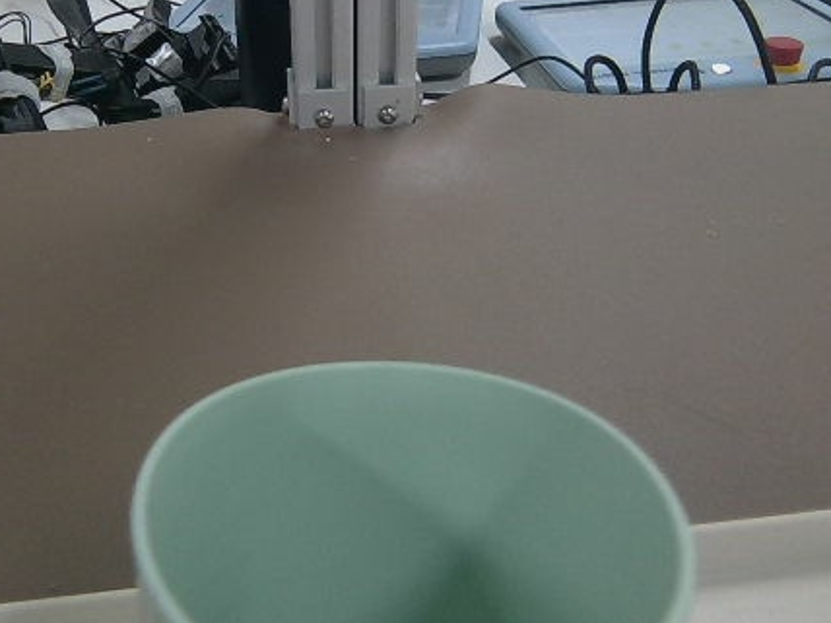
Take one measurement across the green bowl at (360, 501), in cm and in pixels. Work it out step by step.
Actual size ≈ 8.0 cm
Edges: (132, 504), (678, 504)
Size in pixels = 678 − 132 = 546 px
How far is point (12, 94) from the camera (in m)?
0.611
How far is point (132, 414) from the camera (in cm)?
29.4
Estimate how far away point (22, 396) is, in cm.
30.3
